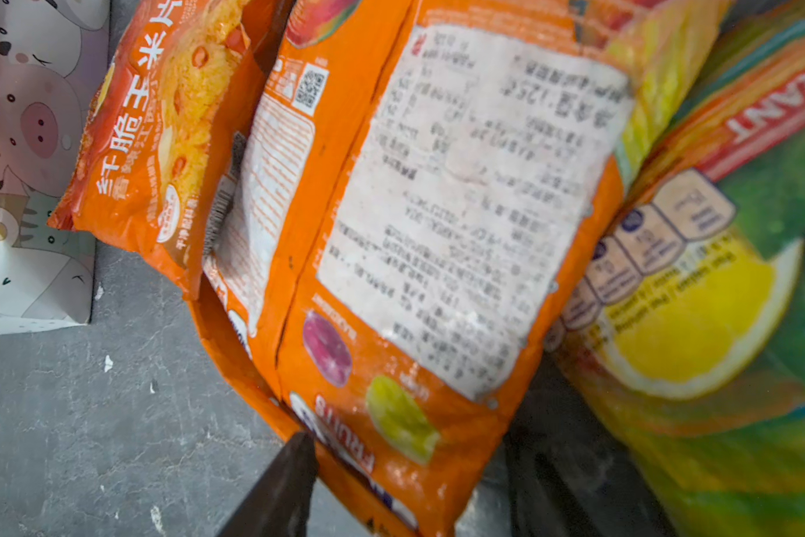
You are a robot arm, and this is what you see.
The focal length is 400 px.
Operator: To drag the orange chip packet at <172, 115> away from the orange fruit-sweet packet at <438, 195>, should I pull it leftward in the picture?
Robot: yes
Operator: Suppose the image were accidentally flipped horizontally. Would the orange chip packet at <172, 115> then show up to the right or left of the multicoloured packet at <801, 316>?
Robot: right
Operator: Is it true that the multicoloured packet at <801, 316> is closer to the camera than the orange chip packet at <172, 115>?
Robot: yes
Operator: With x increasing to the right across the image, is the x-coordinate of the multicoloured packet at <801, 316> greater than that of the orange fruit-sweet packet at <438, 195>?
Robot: yes
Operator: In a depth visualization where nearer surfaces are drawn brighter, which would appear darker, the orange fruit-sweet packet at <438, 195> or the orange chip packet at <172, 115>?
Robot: the orange chip packet
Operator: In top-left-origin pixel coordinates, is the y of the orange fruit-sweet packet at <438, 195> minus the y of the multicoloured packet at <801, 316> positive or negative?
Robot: negative
